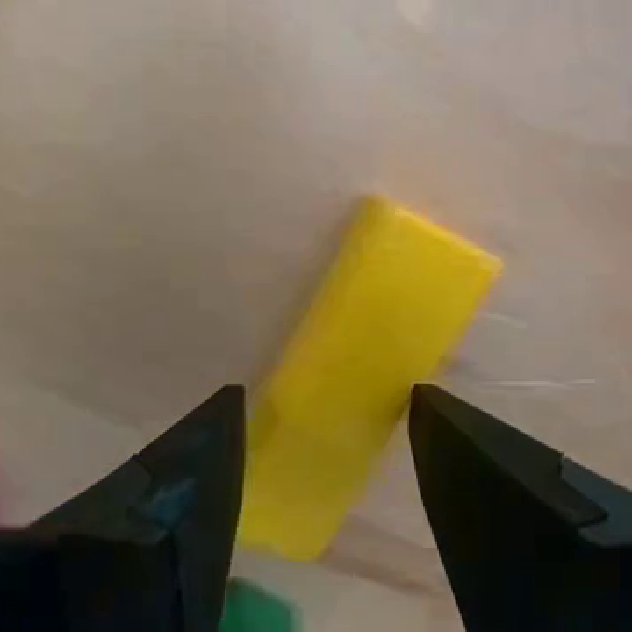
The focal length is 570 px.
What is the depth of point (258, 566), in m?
0.15
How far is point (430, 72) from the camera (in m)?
0.11
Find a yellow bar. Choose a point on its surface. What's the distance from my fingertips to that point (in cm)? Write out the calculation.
Where the fingertips would meet: pixel (341, 416), depth ≈ 10.9 cm
Yellow bar: pixel (409, 281), depth ≈ 10.5 cm
Ahead = object depth - fingertip depth = 10.5 - 10.9 = -0.4 cm
Right of the fingertips ≈ 1.2 cm
Down from the fingertips ≈ -2.5 cm
Straight-line distance = √(ahead² + right² + down²) = √((-0.4)² + 1.2² + (-2.5)²) = 2.8 cm
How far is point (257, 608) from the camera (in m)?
0.14
